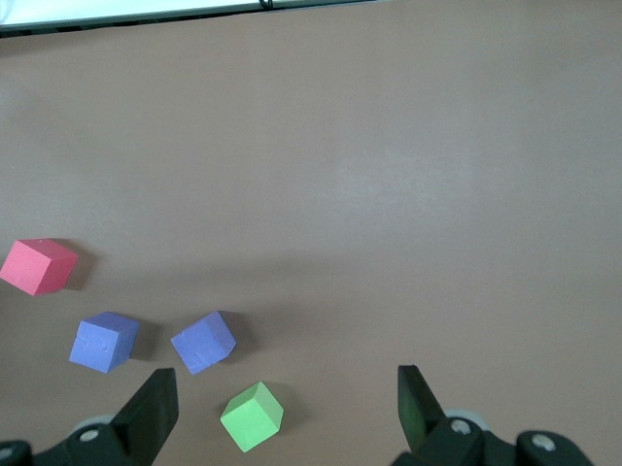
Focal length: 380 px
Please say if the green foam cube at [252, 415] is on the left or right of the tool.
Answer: Left, no doubt.
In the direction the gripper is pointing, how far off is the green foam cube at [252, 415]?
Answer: Approximately 0.330 metres.
